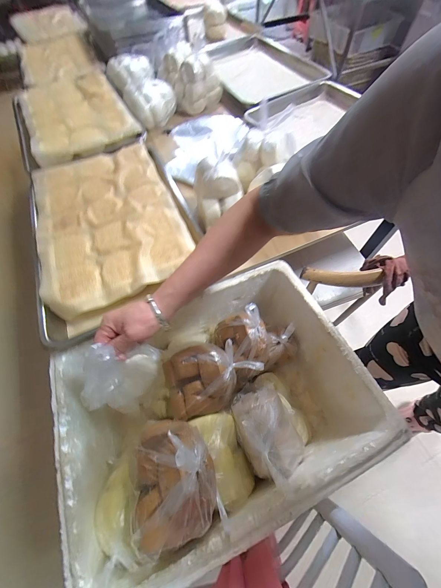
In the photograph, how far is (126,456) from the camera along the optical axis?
0.51 meters

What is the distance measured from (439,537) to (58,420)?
4.722ft

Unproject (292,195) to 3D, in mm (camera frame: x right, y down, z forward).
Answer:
(86, -118, 276)

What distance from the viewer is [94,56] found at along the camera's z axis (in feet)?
3.41

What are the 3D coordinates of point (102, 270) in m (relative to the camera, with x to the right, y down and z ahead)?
(-0.263, -0.053, 0.517)

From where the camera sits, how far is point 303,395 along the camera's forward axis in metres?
0.72

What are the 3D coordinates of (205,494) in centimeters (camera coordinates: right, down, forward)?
(-2.2, 29.9, 34.4)

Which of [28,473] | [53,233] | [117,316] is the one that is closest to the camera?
[117,316]

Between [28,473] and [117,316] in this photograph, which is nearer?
[117,316]

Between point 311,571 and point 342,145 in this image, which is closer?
point 342,145

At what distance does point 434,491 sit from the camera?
949 millimetres

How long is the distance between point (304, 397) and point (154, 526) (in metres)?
0.52

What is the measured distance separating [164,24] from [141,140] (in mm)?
598

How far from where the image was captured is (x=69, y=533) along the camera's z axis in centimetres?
35.5

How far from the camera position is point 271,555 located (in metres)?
0.41

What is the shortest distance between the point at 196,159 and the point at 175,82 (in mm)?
272

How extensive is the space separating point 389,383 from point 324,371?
0.18 meters

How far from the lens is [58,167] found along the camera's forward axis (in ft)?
2.32

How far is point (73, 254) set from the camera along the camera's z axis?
1.757 ft

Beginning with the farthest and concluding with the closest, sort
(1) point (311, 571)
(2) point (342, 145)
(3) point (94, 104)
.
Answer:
(3) point (94, 104)
(1) point (311, 571)
(2) point (342, 145)

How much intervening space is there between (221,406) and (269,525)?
195mm

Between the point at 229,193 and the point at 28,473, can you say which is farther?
the point at 28,473

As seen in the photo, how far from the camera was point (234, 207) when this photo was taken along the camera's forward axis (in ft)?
1.14
